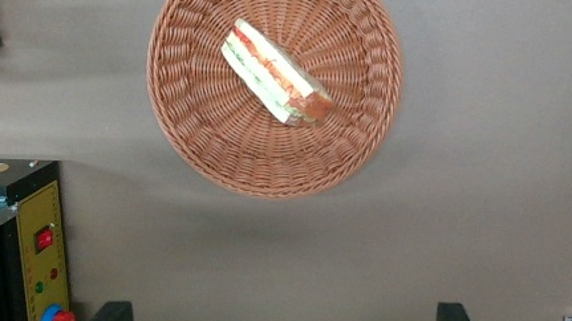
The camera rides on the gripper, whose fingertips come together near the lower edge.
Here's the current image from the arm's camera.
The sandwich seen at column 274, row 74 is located 405 millimetres from the end effector's fingertips.
